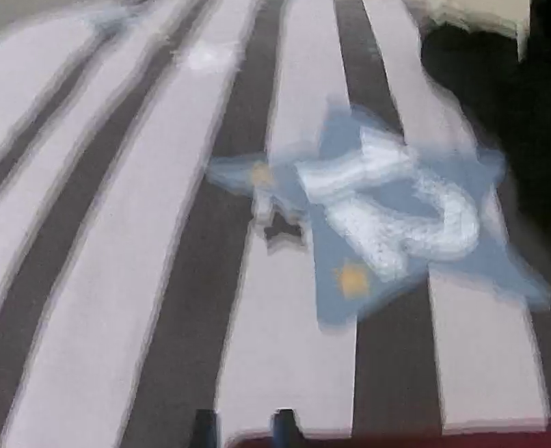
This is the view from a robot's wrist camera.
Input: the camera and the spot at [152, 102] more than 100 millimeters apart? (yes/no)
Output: Yes
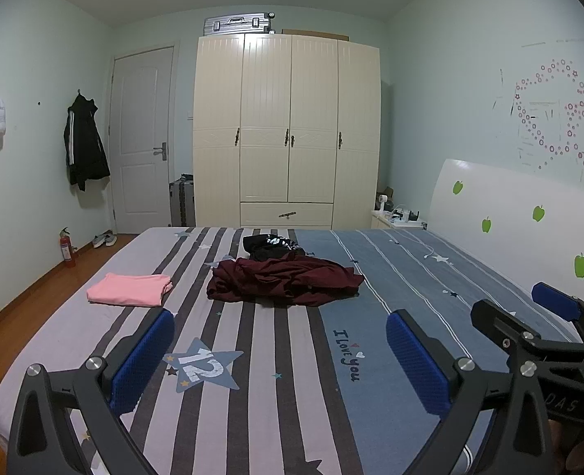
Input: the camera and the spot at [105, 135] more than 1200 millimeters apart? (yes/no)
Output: Yes
